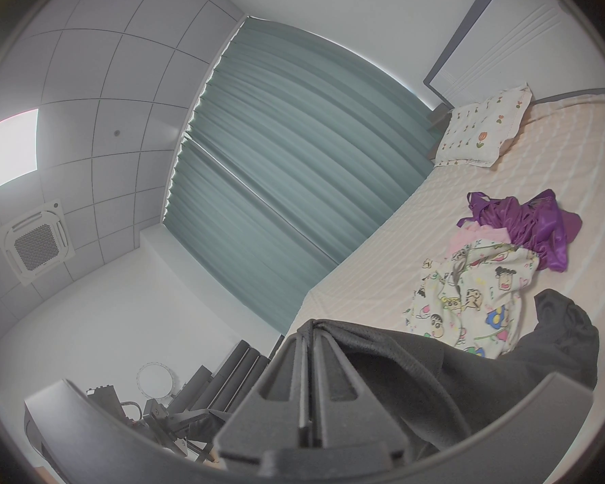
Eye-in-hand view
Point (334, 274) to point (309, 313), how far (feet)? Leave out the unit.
1.3
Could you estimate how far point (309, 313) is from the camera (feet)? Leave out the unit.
4.0
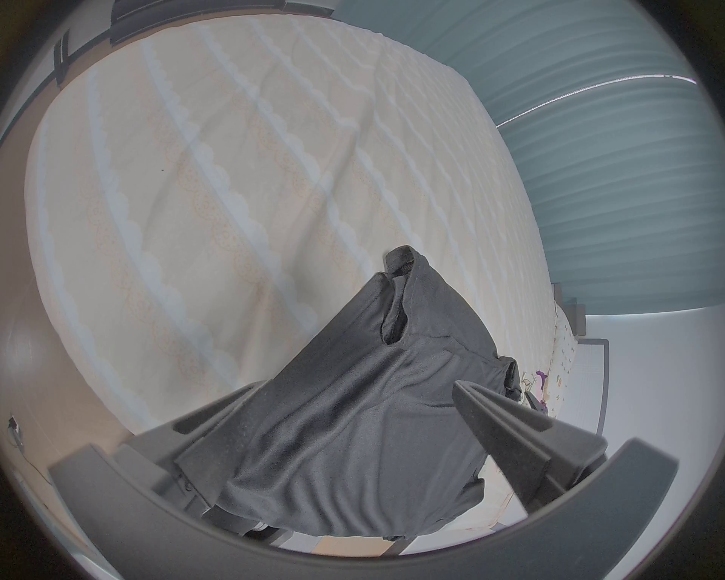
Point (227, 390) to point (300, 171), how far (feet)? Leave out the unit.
0.6
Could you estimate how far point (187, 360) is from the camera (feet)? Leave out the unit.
0.3
